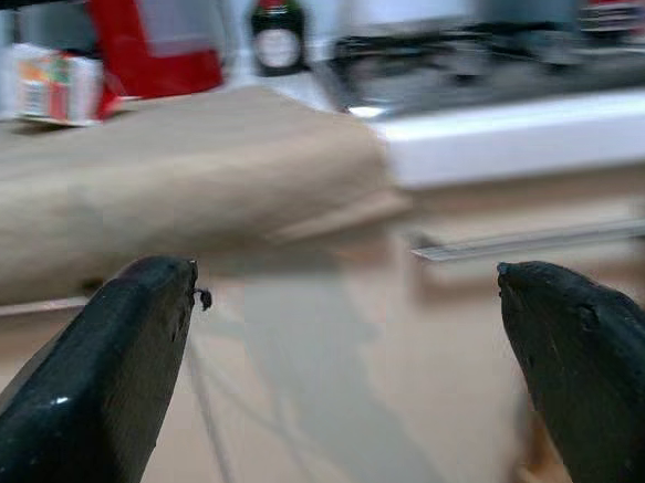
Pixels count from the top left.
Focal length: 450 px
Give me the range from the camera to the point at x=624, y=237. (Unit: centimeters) Its depth is about 33.2 cm.
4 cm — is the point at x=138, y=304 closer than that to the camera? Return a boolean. false
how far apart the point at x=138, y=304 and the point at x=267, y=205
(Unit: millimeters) approx 213 mm
